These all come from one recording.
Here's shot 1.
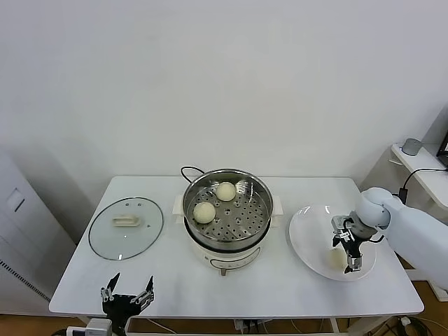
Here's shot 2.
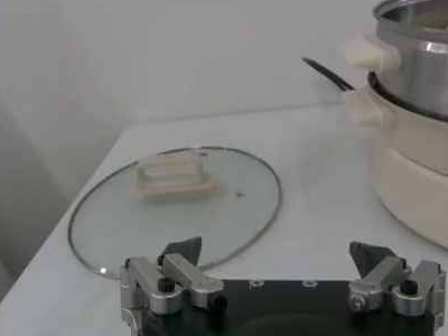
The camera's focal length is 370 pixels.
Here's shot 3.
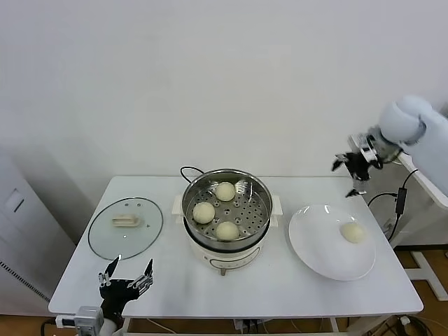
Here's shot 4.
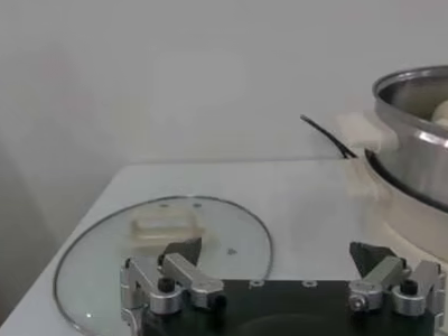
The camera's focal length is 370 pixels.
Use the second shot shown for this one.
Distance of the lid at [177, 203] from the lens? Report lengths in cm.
49.5 cm.
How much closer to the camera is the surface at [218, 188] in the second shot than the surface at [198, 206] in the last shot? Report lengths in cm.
8.2 cm.
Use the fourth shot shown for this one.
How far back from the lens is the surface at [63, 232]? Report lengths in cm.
85.0 cm.
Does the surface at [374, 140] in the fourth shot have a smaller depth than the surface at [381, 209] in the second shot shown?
Yes.
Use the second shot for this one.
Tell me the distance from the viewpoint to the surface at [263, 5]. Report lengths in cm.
61.6 cm.
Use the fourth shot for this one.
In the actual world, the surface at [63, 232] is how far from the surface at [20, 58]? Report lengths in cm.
37.6 cm.
